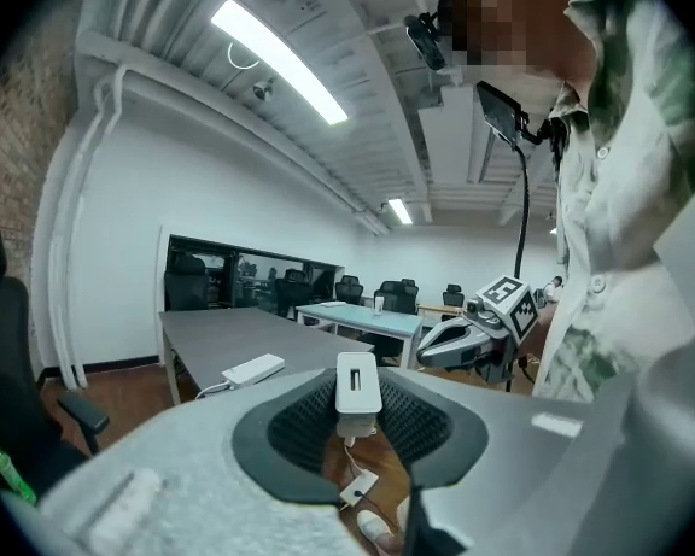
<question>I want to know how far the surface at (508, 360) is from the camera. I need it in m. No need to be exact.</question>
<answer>About 0.19m.</answer>
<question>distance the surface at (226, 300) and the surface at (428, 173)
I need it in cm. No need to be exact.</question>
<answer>About 369cm.</answer>
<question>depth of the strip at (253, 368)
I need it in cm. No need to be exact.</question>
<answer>About 53cm.</answer>
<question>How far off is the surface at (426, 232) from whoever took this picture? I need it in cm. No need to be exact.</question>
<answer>About 423cm.</answer>
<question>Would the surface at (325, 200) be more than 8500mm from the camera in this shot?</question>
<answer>No.</answer>
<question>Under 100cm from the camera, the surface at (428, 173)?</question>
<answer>No.</answer>
